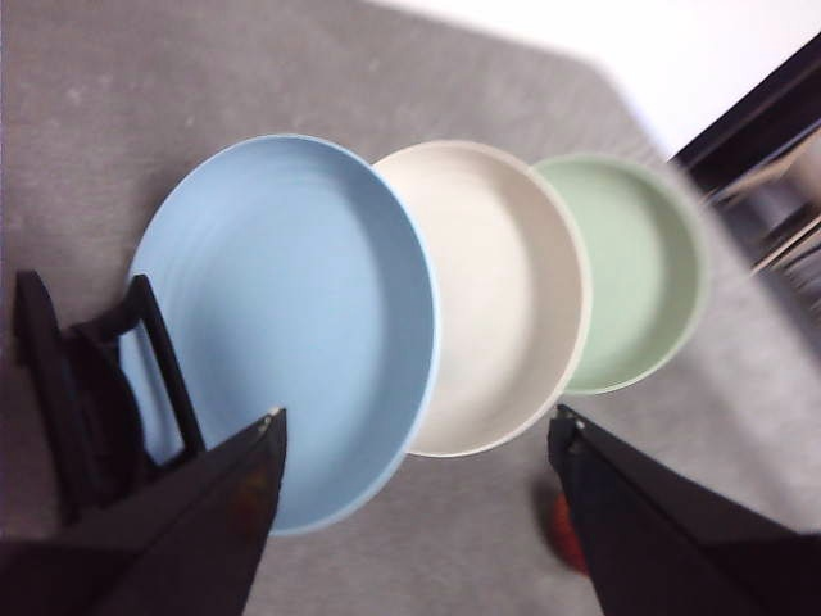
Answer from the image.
[INFO] L/R of the blue plate @ [289, 322] w.r.t. gripper: Left
[INFO] remaining stroke from the gripper tips to the blue plate @ [289, 322]: 18.0 centimeters
